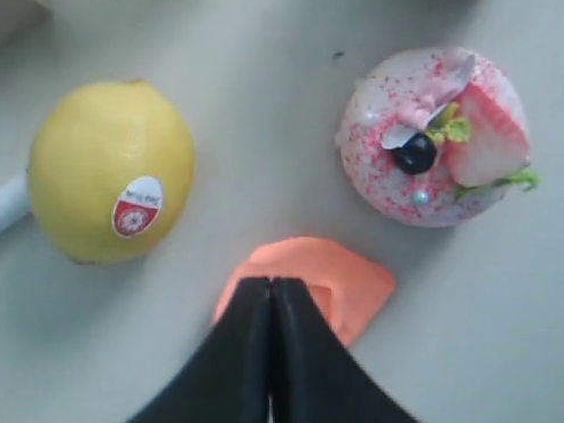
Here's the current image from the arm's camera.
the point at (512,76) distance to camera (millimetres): 242
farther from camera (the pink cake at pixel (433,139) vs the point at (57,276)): point at (57,276)
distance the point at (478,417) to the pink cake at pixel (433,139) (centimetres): 13
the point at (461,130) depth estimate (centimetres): 19
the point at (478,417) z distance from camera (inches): 10
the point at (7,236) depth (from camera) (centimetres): 25
